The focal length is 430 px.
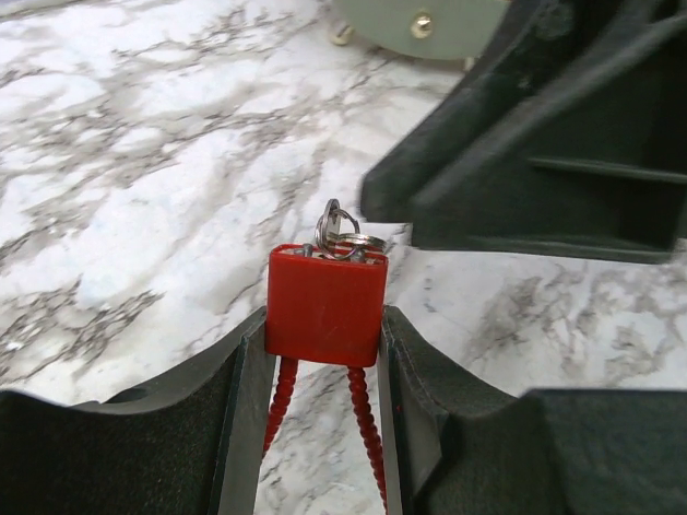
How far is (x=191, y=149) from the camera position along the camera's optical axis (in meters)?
0.370

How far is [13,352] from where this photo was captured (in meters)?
0.269

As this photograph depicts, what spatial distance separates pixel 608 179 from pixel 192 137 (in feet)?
1.112

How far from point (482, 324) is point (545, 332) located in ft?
0.180

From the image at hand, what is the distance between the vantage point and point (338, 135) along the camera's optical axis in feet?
1.335

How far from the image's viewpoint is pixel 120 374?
0.273 meters

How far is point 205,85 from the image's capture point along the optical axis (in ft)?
1.341

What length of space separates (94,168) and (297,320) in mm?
307

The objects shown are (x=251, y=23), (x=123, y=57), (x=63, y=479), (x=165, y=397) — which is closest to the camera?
(x=63, y=479)

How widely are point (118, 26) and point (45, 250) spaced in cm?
25.7

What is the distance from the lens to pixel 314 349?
4.63 inches

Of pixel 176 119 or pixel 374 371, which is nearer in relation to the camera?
pixel 374 371

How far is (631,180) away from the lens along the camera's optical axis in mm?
124

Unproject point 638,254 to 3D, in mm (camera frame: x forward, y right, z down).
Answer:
(119, 83, -1)

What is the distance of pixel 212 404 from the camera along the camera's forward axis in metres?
0.075

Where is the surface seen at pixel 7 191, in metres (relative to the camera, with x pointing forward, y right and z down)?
(0.321, -0.253, -0.049)

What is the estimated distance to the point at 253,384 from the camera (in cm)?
10.3

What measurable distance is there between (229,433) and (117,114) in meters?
0.376

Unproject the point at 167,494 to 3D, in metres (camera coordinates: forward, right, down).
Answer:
(0.061, -0.025, 0.034)

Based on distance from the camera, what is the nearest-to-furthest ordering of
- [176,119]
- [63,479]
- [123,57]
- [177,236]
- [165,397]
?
1. [63,479]
2. [165,397]
3. [177,236]
4. [176,119]
5. [123,57]

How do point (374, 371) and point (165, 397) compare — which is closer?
point (165, 397)

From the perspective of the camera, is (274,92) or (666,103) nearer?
(666,103)

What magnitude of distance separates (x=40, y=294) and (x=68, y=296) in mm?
17
